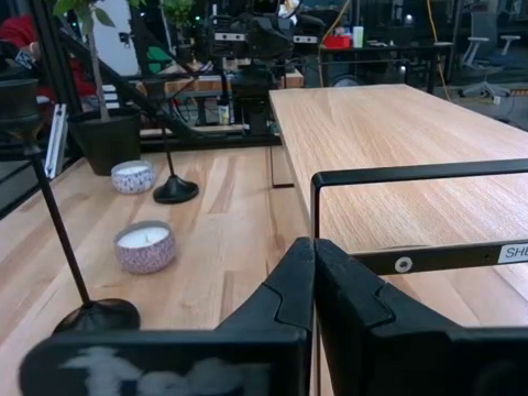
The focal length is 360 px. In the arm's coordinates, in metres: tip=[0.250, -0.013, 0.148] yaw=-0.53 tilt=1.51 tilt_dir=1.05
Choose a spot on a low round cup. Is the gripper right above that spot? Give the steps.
Low round cup: pixel (144, 260)
Going straight down, the gripper lands: below the image
Gap right in the image ≈ -0.165 m
Gap up in the image ≈ 0.216 m
Image right, in the arm's axes = (cos(yaw), sin(yaw)) = (cos(-0.53), sin(-0.53)) = (0.863, -0.506)
Image up, in the arm's axes = (-sin(yaw), cos(yaw)) = (0.506, 0.863)
Move = gap right * image right + gap up * image up = -0.165 * (0.863, -0.506) + 0.216 * (0.506, 0.863) = (-0.033, 0.270) m
New position = tip + move = (0.250, -0.013) + (-0.033, 0.270) = (0.217, 0.257) m
Distance to move = sqrt((-0.033)^2 + 0.270^2) = 0.272 m
Lined up (within 0.02 m)? 0.272 >= 0.02, so no
